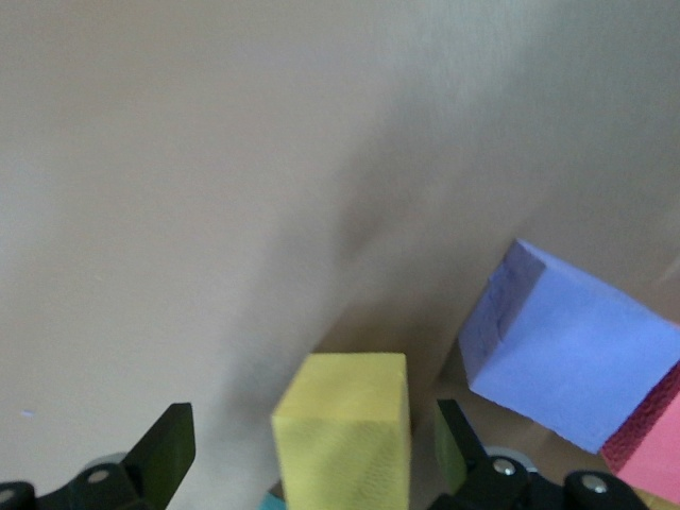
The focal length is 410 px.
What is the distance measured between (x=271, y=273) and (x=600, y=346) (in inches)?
6.61

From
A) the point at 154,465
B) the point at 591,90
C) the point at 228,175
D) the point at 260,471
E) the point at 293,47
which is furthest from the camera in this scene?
the point at 260,471

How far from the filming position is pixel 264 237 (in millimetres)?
239

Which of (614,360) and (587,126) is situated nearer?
(614,360)

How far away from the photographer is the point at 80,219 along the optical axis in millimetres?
261

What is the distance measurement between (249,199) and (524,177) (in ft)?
0.483

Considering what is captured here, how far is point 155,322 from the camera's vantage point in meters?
0.269

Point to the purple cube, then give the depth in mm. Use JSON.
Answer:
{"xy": [574, 351], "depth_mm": 161}

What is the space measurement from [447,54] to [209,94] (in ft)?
0.417

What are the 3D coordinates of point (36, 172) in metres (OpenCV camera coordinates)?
(-0.195, -0.053, 0.259)

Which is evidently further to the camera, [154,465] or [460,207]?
[460,207]

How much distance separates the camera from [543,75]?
0.627ft

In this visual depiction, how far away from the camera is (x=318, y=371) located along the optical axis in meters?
0.230

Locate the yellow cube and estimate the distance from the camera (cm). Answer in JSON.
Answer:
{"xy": [345, 436], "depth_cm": 18.6}

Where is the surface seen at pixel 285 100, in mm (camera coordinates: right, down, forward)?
(-30, -83, 218)

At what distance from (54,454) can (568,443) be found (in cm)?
36.6

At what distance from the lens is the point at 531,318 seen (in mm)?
161

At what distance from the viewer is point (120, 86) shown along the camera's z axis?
234 millimetres

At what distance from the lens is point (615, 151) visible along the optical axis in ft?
0.632
